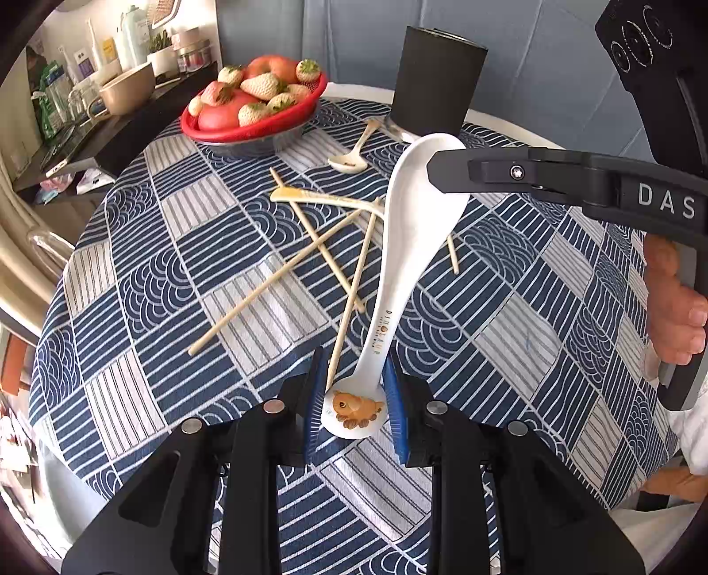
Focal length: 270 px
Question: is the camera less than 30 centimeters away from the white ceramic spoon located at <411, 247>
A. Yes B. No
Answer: A

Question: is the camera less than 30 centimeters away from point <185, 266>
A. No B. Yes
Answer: B

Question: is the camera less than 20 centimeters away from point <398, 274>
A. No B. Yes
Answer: B

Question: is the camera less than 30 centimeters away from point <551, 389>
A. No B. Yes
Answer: B

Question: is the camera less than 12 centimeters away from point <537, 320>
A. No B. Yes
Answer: A

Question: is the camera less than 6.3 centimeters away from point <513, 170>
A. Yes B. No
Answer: B

